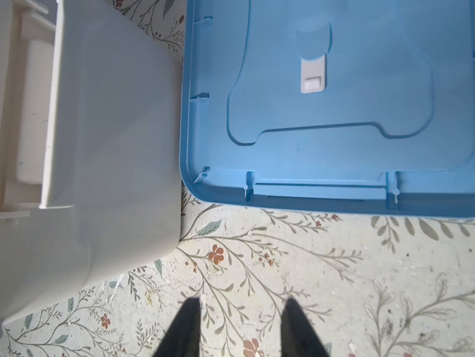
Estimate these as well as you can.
Tell me how to nudge the arm so it's aiming right at the blue lid. right: 8.8 centimetres / up: 5.1 centimetres
If we only count the gripper's forward direction, how far is the blue lid from the fingertips? approximately 15.5 centimetres
